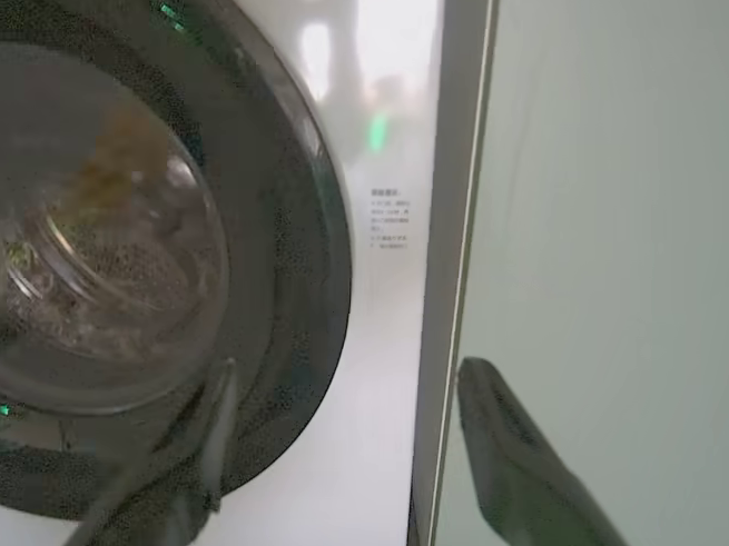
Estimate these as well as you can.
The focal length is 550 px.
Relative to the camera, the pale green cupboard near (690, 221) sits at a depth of forty-six centimetres.
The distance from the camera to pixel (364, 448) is fifty-one centimetres.
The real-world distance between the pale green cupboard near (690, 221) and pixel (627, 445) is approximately twenty-three centimetres.
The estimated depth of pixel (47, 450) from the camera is forty-seven centimetres.
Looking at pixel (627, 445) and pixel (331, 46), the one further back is pixel (627, 445).
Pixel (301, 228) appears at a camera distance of thirty-nine centimetres.
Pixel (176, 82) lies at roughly thirty-seven centimetres from the camera.
